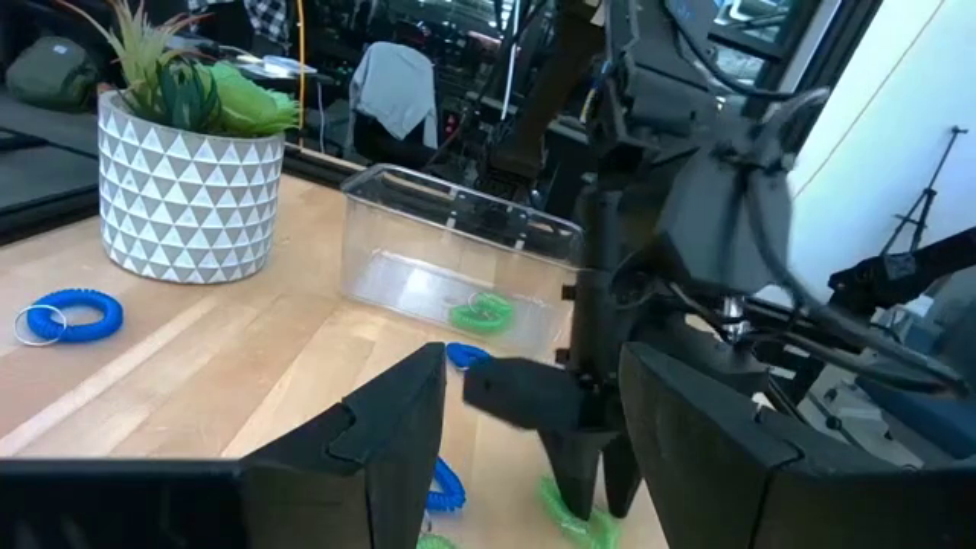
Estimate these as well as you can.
Input: Looking at this image, would you say the white patterned pot at (188, 183) sits more than 0.2 m from the gripper's fingertips in a direct line? True or false?
Output: True
Input: Relative to the photo, should the blue coil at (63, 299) be pushed down or up so it arrives at the potted plant?
Output: Up
Input: is the claw on the left of the potted plant? True or false?
Output: False
Input: Which side should the gripper move toward to decrease its distance from the blue coil?
Output: Left
Input: Can you tell me whether moving the gripper 0.13 m forward would bring its fingertips beyond the potted plant? True or false?
Output: False
